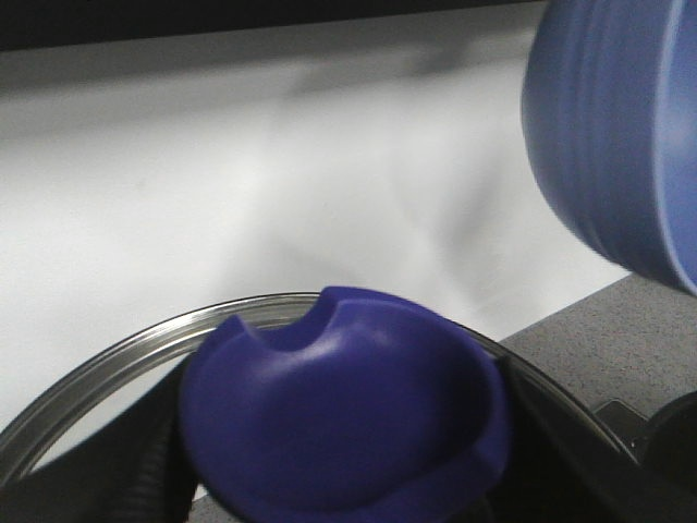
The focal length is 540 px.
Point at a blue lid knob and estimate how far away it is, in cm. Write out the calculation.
Location: (362, 411)
Opposite edges: (180, 405), (505, 405)
Size in pixels = 505 − 180 = 325 px
Physical size ≈ 5.8 cm
Distance = focal length × physical size / size in pixels = 540 × 5.8 / 325 = 9.6 cm
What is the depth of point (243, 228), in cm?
29.7
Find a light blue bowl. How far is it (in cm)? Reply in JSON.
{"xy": [611, 89], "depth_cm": 18.5}
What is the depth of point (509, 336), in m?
0.504
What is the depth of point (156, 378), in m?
0.179
